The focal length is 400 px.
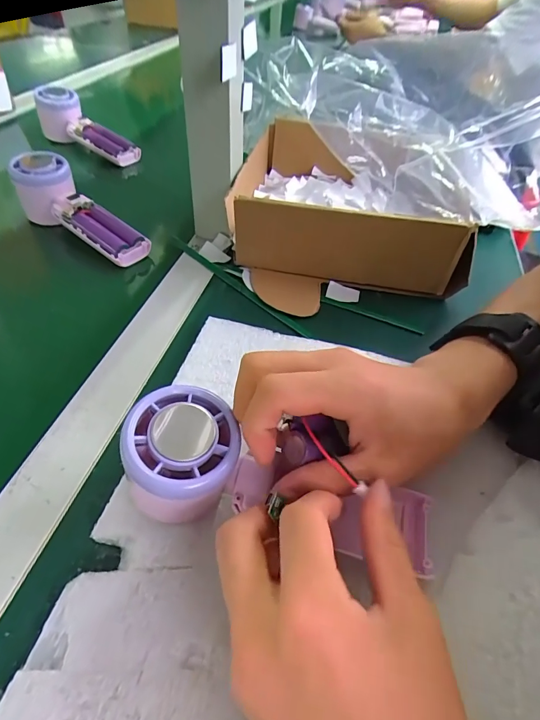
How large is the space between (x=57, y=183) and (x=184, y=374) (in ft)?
0.888

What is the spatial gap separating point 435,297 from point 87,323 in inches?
23.72

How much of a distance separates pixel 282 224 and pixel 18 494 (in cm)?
27.3

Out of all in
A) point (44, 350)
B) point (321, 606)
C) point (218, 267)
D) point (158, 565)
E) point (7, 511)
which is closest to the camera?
point (321, 606)

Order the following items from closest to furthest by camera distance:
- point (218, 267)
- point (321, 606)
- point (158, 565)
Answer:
point (321, 606), point (158, 565), point (218, 267)

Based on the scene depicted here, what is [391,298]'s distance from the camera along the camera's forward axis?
373mm

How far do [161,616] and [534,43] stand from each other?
123.4 centimetres

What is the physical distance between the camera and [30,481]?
233 mm

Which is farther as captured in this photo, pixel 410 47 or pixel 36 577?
pixel 410 47

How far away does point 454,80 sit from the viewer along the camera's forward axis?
0.395m

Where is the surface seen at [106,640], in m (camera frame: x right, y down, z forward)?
(-0.073, 0.126, 0.178)

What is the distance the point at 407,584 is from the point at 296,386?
88 millimetres

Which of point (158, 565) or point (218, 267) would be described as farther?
point (218, 267)

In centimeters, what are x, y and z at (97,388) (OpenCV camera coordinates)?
(-12.3, 2.1, 28.3)

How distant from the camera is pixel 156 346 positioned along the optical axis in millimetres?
322

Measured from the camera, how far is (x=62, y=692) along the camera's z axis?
16.5cm

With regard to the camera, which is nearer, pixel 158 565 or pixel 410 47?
pixel 158 565

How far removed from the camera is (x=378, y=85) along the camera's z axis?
39.1 cm

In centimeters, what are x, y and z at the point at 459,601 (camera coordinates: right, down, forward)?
(9.3, 11.9, 19.5)

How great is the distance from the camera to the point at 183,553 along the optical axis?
8.05 inches

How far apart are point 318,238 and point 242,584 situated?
28.1cm

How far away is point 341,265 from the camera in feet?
1.194

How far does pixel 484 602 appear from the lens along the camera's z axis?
19.7 centimetres
